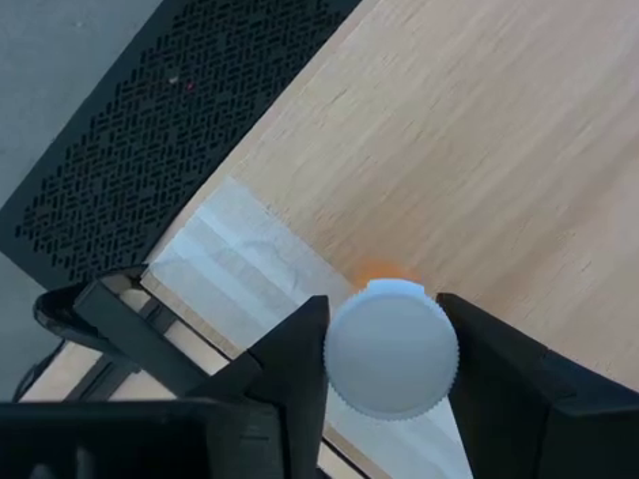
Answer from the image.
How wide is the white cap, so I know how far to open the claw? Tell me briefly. Approximately 2.5 cm.
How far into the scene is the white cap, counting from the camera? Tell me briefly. It's 8.2 cm away.
